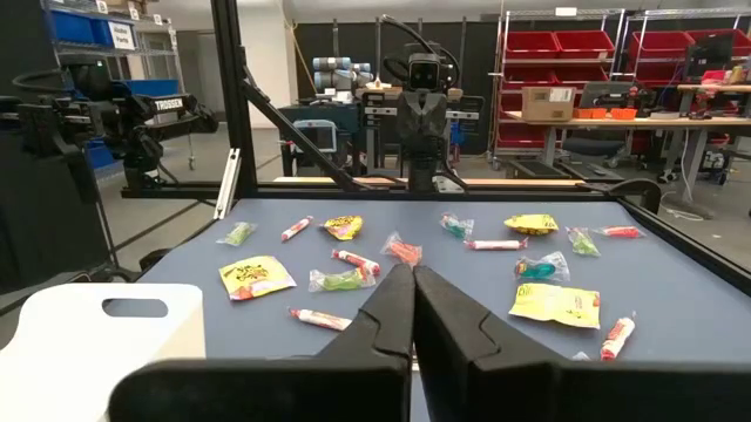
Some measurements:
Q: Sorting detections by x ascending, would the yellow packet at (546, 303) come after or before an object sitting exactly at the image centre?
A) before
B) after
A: B
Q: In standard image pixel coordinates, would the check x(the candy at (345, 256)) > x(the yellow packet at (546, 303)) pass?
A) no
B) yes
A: A
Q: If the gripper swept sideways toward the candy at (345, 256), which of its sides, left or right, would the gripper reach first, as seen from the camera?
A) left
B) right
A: B
